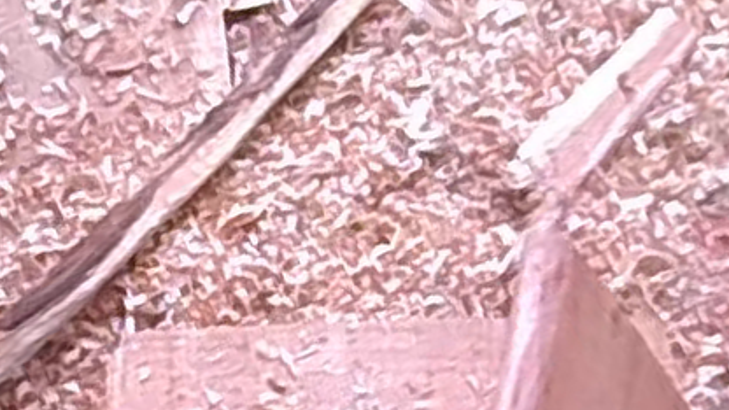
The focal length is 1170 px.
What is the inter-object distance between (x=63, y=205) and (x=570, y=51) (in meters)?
0.281

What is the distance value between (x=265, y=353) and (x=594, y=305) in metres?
0.118

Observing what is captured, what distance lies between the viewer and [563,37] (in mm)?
647

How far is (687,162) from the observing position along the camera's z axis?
2.037 feet

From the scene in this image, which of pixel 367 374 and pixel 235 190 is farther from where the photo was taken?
pixel 235 190

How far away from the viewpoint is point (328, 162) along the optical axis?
0.605m

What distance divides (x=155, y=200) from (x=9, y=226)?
0.252ft

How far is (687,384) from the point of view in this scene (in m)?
0.575

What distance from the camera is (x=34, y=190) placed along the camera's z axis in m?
0.580

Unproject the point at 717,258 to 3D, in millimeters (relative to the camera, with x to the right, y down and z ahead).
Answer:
(171, 26, 602)

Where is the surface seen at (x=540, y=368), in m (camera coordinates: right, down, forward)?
(0.045, 0.042, 0.312)

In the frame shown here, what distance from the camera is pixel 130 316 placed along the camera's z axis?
0.555 m

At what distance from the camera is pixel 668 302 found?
58.9 cm

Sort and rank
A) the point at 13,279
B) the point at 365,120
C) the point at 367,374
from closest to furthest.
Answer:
the point at 367,374
the point at 13,279
the point at 365,120

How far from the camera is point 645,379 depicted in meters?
0.355

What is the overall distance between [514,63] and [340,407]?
0.975 feet

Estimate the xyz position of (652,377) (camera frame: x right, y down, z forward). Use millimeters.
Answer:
(84, 51, 358)

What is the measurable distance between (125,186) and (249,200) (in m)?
0.064

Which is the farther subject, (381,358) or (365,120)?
(365,120)

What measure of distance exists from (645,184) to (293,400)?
0.939 feet

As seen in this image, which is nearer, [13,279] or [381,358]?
[381,358]

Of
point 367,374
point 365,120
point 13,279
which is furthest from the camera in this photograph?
point 365,120

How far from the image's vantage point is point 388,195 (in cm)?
60.2
